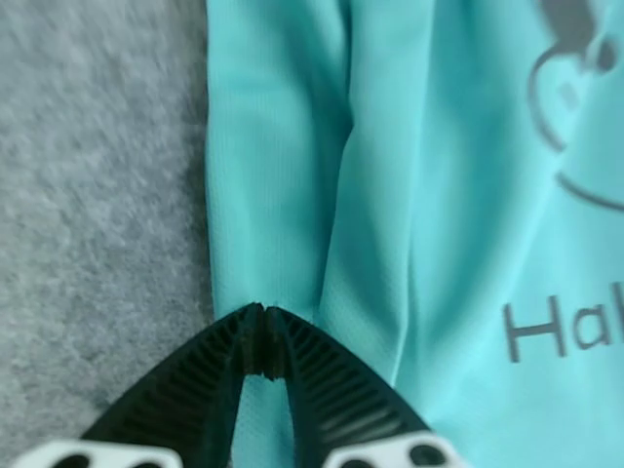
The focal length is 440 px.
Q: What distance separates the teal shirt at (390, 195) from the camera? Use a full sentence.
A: The teal shirt at (390, 195) appears at a camera distance of 11.6 cm.
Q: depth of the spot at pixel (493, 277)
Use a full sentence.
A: Measured from the camera, the spot at pixel (493, 277) is 13.0 cm away.
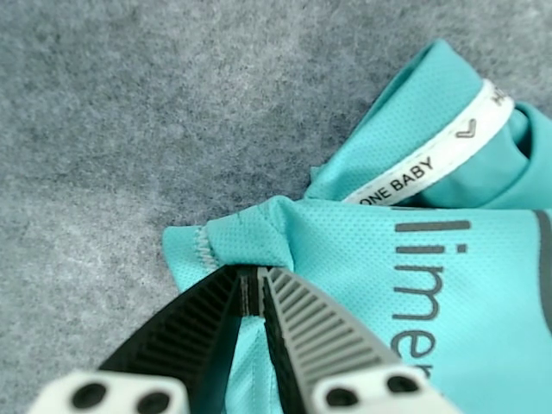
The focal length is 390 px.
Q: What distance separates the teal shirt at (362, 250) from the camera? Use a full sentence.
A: The teal shirt at (362, 250) appears at a camera distance of 11.5 cm.
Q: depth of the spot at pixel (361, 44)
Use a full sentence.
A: Measured from the camera, the spot at pixel (361, 44) is 12.1 cm away.
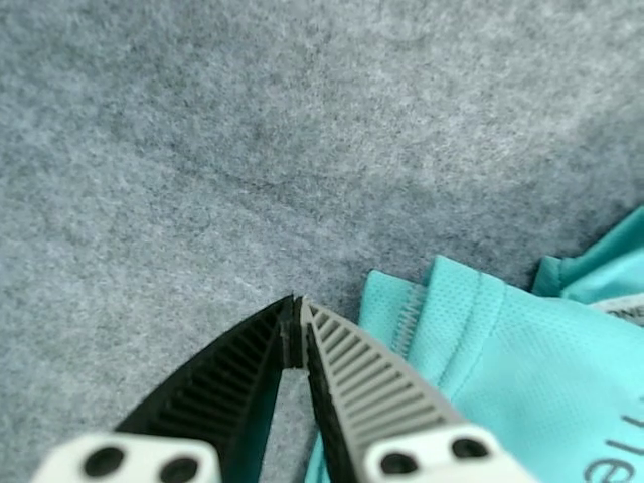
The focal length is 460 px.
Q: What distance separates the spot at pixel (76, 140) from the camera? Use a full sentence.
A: The spot at pixel (76, 140) appears at a camera distance of 13.8 cm.
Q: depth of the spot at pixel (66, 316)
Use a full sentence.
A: Measured from the camera, the spot at pixel (66, 316) is 15.4 cm away.
